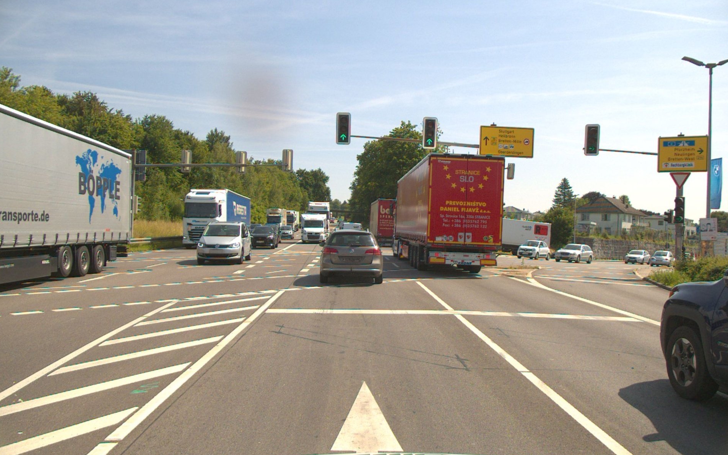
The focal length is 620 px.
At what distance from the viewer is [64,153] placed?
16.9 metres

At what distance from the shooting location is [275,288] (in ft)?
51.6

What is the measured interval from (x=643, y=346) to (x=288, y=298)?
7339mm

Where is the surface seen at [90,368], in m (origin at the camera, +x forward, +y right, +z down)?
(6.78, -2.98, 1.47)

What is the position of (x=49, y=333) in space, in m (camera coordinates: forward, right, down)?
(8.88, -4.49, 1.45)

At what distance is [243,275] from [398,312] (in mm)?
9353

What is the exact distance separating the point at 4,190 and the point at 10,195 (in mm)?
323

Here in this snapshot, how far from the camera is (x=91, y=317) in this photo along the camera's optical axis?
34.4 feet

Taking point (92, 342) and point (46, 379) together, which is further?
point (92, 342)

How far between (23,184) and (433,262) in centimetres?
1217

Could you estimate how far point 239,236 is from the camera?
25.7 metres

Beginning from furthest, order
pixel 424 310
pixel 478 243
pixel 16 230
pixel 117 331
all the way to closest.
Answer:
pixel 478 243 > pixel 16 230 > pixel 424 310 > pixel 117 331

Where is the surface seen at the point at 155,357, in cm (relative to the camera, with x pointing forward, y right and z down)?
(731, -246, 146)

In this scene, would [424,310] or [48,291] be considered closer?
[424,310]

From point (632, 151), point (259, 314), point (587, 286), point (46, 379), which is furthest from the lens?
point (632, 151)

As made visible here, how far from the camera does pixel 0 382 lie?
6202 mm

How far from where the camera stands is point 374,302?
42.1 ft

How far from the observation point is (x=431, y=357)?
7.44m

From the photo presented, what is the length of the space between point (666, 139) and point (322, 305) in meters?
21.6

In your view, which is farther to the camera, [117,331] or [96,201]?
[96,201]

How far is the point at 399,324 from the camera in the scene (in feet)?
32.8

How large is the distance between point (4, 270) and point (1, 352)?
758cm

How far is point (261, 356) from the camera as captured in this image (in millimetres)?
7307
